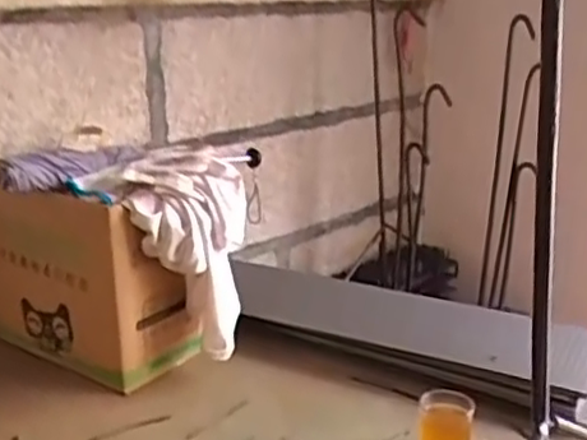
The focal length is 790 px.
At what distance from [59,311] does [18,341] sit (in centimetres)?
11.5

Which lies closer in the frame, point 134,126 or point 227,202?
point 227,202

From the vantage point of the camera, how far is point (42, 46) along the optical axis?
1.177 m

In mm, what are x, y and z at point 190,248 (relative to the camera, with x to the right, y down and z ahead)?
(-121, 33, 932)

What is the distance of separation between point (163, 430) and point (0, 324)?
1.123 feet

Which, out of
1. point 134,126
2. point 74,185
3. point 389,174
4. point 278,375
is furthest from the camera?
point 389,174

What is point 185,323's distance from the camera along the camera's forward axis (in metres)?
1.039

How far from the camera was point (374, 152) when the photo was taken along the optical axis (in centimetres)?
188.0

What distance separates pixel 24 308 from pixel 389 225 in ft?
3.437

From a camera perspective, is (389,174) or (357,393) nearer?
(357,393)

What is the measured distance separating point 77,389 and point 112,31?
571 mm

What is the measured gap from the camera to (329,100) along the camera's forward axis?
2291 mm

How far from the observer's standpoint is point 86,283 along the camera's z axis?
973 mm

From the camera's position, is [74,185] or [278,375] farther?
[278,375]

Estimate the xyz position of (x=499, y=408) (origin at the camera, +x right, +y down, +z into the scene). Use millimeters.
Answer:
(242, 221, 910)

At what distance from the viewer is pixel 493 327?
1065 millimetres

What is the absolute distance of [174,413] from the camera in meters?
0.937

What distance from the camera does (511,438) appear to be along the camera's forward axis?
894 millimetres

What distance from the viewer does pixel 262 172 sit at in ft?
5.956

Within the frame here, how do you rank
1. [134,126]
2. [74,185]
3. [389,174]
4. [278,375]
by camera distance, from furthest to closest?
[389,174]
[134,126]
[278,375]
[74,185]

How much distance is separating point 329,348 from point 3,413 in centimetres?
40.9

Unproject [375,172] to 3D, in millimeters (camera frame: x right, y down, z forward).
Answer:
(205, -117, 1962)

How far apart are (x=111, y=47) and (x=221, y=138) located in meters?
0.319
